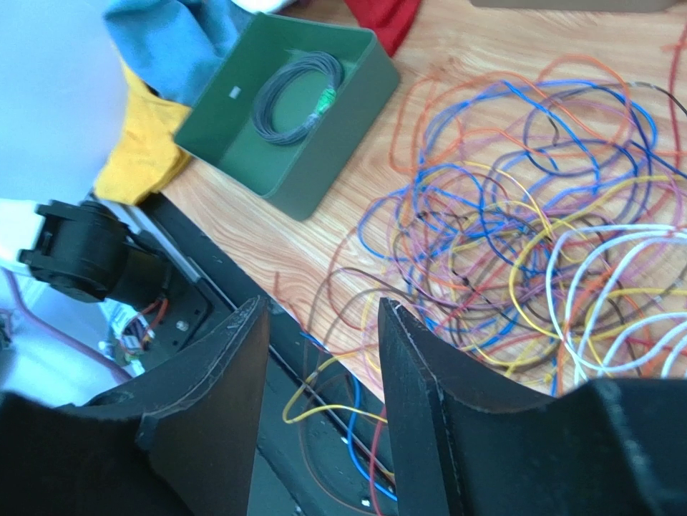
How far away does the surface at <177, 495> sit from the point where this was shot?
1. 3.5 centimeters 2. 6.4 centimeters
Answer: 2. 6.4 centimeters
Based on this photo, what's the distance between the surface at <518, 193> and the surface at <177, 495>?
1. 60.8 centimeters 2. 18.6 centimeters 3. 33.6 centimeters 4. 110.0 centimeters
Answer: 3. 33.6 centimeters
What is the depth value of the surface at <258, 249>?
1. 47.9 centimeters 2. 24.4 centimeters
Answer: 1. 47.9 centimeters
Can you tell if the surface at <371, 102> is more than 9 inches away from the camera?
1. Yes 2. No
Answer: 1. Yes
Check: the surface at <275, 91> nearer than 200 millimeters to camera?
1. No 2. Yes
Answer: 1. No
